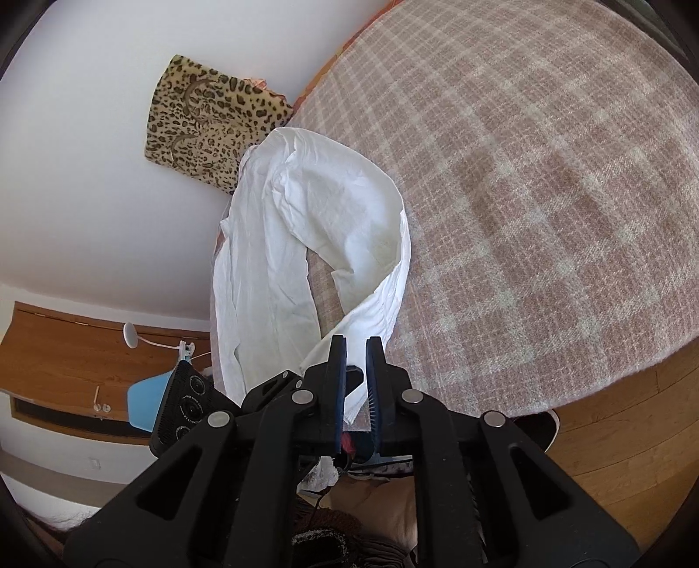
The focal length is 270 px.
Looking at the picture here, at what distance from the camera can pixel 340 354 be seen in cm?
10.3

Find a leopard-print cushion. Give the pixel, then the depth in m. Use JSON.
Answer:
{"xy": [210, 118], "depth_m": 0.522}

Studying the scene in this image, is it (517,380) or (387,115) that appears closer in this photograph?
(517,380)

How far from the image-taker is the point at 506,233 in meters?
0.17

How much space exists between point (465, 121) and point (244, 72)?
1.943 feet

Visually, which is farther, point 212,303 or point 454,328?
point 212,303

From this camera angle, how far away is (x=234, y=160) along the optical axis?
0.64m

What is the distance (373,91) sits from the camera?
296 millimetres

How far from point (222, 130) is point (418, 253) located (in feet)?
2.07

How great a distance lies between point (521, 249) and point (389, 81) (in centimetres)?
26.9

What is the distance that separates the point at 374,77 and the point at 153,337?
2.14 meters

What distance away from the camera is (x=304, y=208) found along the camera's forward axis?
0.34m

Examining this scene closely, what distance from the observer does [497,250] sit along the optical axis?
16.9 cm

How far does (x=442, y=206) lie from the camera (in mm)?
207

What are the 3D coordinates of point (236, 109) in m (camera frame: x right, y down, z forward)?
(-0.273, -0.403, 0.498)

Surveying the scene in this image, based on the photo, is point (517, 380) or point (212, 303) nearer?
point (517, 380)

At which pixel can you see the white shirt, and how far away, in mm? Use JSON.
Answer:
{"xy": [319, 227], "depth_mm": 314}

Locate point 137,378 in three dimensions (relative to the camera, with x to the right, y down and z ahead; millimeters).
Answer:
(-1415, 647, 1267)

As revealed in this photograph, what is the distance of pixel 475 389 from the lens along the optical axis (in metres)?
0.16
